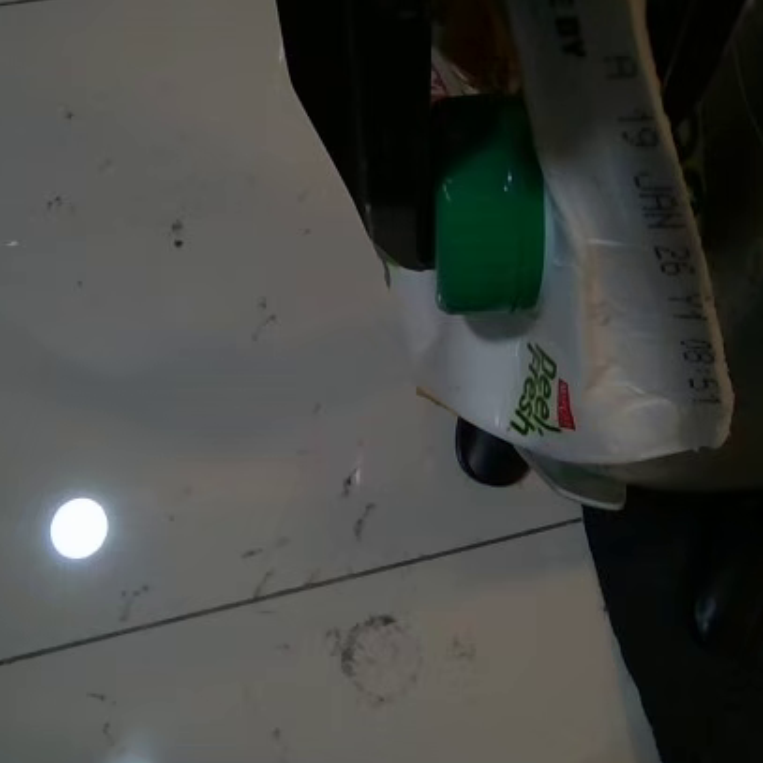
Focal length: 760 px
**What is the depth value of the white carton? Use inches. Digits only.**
3.3

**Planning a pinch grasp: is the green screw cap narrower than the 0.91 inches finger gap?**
Yep

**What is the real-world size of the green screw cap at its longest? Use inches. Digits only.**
1.0

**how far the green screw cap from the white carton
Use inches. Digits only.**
0.6

